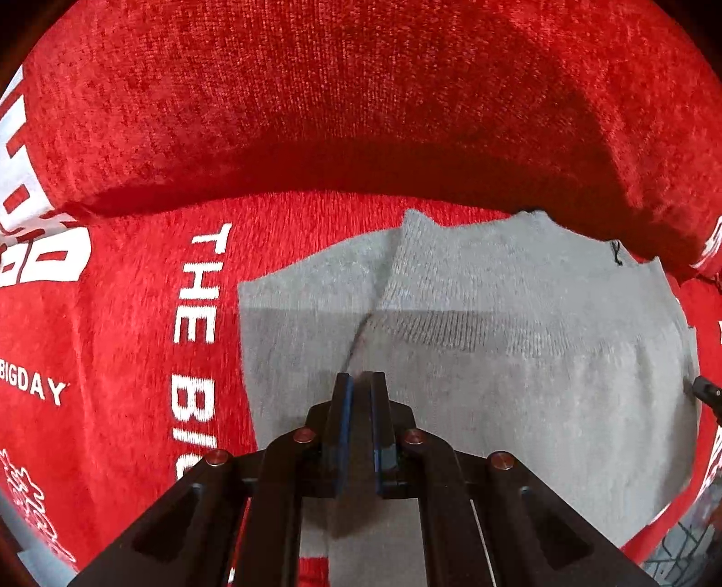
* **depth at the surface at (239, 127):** 149 millimeters
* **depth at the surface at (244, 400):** 160 millimeters
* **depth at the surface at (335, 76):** 120 millimeters
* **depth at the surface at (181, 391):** 157 millimeters
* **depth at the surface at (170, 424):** 149 millimeters
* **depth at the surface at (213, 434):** 151 millimeters
